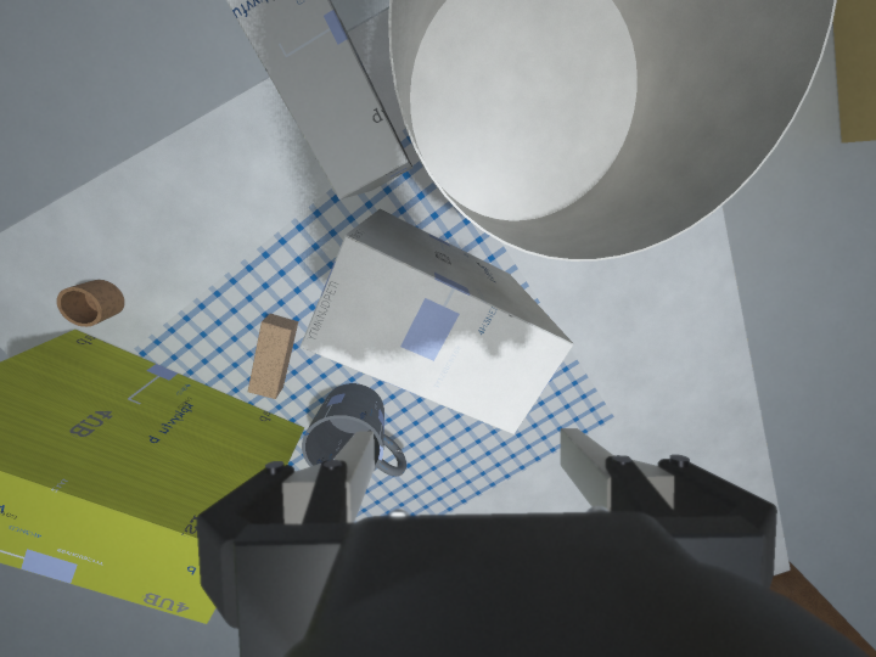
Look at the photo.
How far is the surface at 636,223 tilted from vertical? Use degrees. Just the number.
1
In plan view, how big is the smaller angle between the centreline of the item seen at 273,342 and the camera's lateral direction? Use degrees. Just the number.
71
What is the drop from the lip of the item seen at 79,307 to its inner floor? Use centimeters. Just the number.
3
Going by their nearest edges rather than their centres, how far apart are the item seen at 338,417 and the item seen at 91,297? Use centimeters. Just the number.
21
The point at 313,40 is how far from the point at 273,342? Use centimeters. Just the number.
26
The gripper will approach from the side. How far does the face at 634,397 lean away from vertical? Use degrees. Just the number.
90
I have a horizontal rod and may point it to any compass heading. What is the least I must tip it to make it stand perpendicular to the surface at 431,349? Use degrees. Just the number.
90
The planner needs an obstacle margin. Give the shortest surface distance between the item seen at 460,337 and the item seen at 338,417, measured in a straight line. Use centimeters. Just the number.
10
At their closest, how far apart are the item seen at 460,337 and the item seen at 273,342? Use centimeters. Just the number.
8
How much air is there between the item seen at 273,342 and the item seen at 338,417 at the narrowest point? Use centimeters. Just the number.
4
